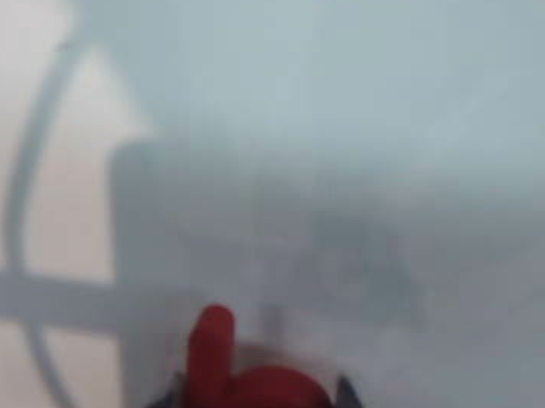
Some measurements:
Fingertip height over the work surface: 0.019 m
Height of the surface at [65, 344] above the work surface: 0.000 m
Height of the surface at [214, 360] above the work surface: 0.019 m
